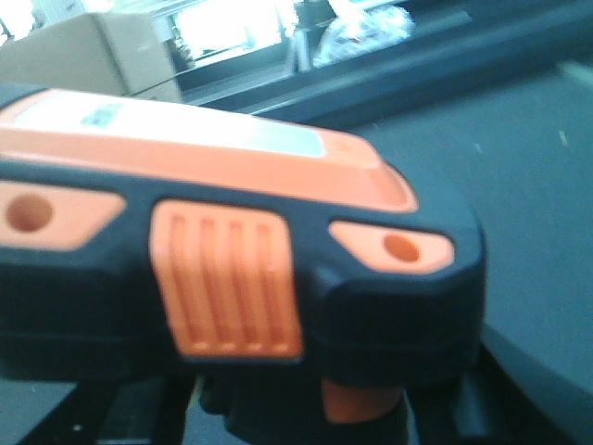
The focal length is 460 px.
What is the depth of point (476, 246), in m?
0.070
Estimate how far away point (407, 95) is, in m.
0.748
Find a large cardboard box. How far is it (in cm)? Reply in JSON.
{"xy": [97, 53], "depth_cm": 75.0}
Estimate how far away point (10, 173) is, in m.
0.064
